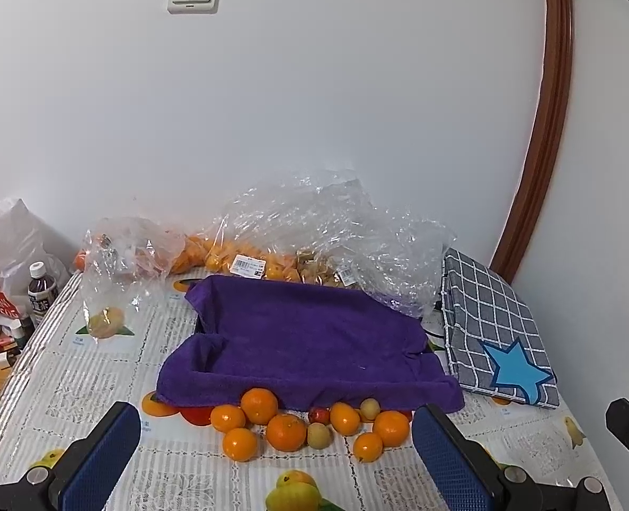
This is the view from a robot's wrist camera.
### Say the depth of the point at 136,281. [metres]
It's about 0.435 metres away.

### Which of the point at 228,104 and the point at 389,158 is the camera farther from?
It's the point at 389,158.

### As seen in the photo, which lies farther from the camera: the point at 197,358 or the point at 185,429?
The point at 197,358 is further away.

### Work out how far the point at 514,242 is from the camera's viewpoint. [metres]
It's 0.740 metres away.

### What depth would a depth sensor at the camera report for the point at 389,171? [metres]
Somewhere near 0.658 metres.

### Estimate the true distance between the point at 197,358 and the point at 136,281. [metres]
The distance is about 0.181 metres.

